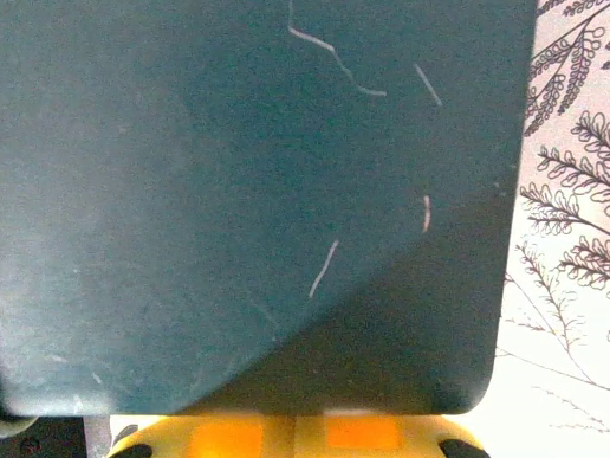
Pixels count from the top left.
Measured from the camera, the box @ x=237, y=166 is 5.6 cm away.
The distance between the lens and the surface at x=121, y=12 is 5.1 cm.
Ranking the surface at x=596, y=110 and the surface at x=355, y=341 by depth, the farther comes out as the surface at x=596, y=110.
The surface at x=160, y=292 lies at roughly 6.0 cm from the camera.
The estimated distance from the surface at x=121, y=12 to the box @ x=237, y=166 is 2.2 cm.
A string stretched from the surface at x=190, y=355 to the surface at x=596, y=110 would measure 8.7 cm.
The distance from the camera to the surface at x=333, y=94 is 5.3 cm.
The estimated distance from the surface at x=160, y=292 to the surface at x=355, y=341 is 2.6 cm.
